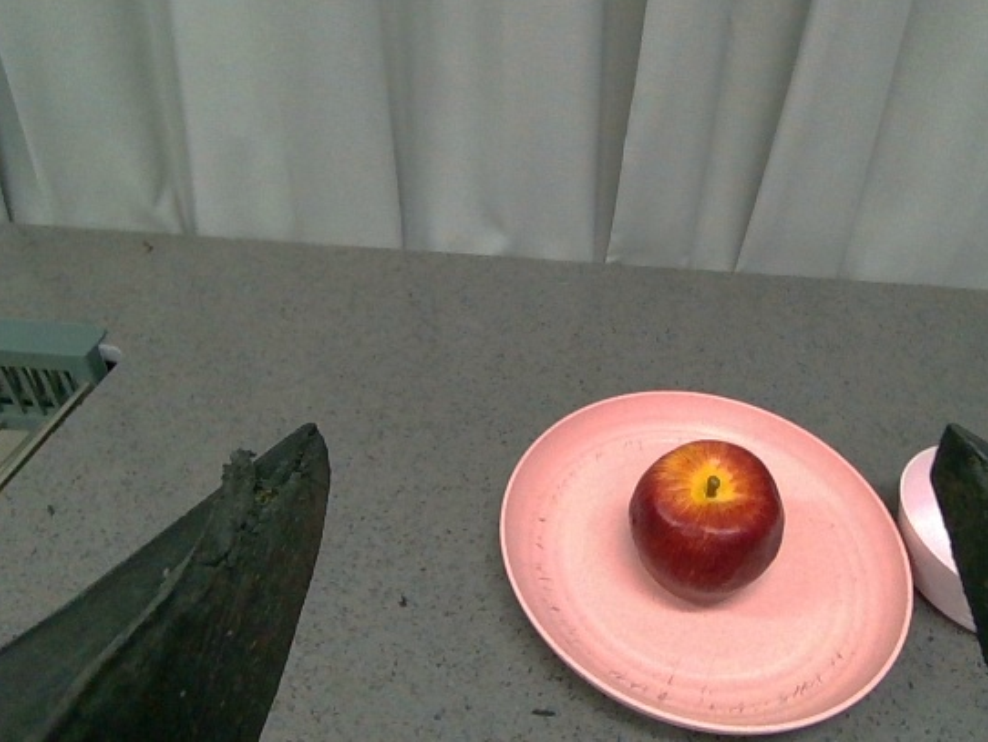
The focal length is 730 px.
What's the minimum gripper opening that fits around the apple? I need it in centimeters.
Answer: 8.0cm.
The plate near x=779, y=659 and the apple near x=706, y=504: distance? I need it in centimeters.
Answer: 9.0cm.
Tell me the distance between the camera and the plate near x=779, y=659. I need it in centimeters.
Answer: 37.2cm.
